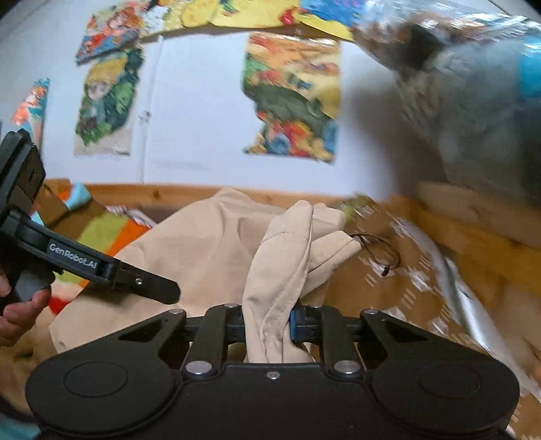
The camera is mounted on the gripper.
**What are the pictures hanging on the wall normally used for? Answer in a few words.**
decorating a room

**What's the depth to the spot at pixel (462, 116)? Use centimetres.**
~27.8 cm

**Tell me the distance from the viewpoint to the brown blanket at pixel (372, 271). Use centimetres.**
~37.8 cm

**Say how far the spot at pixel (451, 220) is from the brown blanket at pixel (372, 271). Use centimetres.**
~21.8 cm

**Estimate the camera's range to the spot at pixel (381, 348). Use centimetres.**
~6.3 cm

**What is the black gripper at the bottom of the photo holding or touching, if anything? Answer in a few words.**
a beige cloth

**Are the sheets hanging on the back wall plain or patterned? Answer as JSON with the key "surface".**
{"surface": "patterned"}

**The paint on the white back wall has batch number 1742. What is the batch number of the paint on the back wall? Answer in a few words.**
1742

